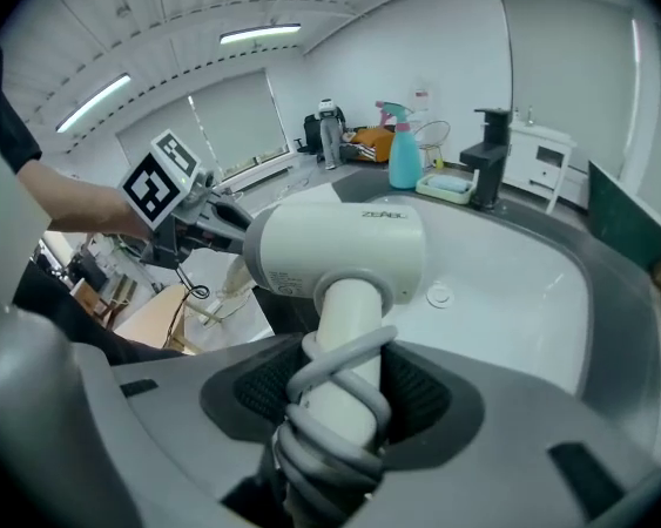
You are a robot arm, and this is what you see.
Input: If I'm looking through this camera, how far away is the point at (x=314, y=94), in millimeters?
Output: 3311 mm.
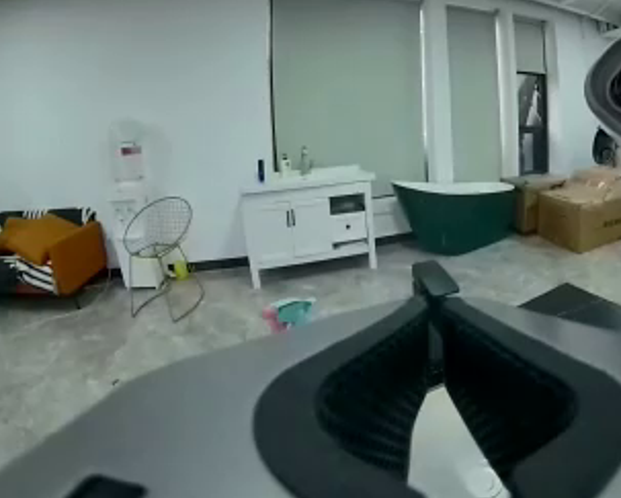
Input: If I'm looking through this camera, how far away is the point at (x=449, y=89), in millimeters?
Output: 2609 mm.
